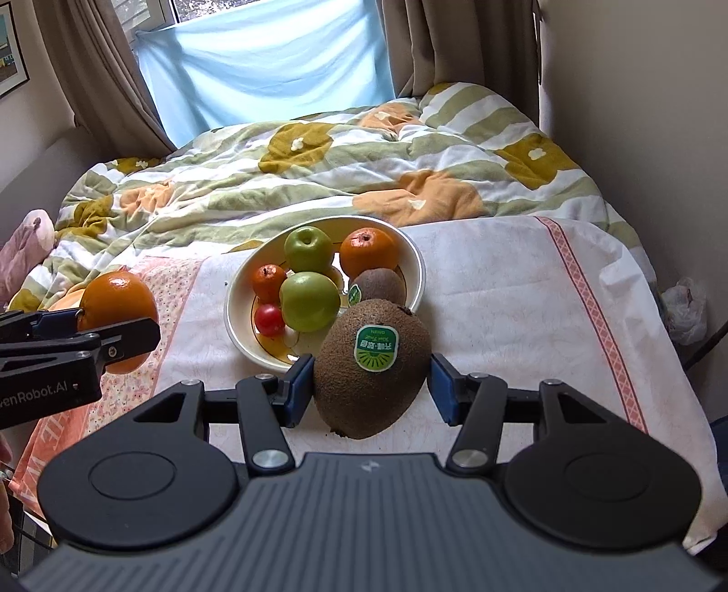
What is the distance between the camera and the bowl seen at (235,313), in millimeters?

Roughly 315mm

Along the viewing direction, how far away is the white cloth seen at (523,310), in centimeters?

Roughly 29.7cm

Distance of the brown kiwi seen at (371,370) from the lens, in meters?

Roughly 0.116m

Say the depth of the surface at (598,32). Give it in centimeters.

Roughly 61.3cm

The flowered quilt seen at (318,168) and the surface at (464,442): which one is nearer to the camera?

The surface at (464,442)

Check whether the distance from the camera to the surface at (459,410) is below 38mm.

No

